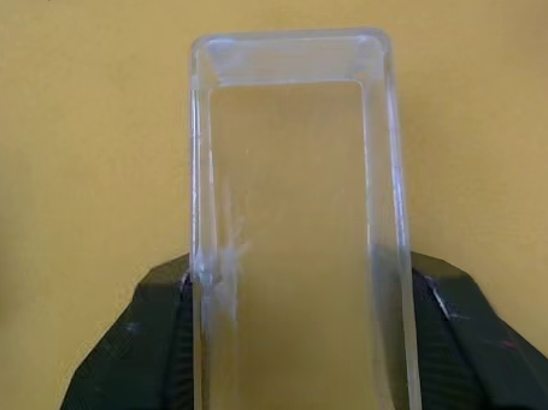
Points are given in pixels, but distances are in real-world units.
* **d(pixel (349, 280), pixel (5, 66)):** 10.1cm.
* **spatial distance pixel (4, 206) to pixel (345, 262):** 8.0cm.
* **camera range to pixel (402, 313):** 8.2cm.
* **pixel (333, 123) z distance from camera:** 10.5cm.
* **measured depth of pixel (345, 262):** 10.0cm.
